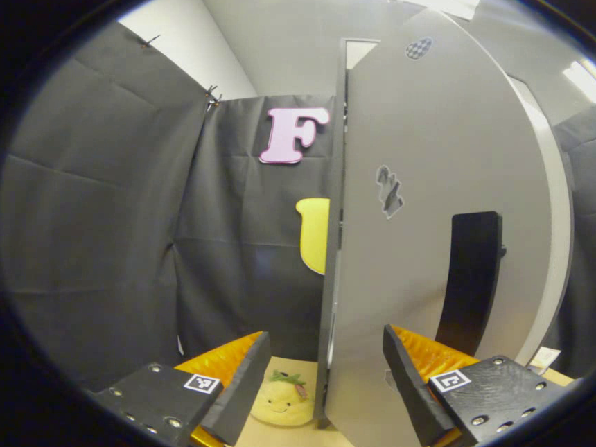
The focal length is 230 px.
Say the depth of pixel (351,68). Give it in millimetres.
394 millimetres
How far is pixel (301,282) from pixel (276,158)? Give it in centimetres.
71.5 centimetres
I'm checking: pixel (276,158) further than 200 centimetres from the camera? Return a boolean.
false
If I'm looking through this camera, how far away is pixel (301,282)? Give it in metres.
0.939 metres
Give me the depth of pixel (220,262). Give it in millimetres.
1021 millimetres
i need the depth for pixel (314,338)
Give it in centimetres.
88.5 centimetres
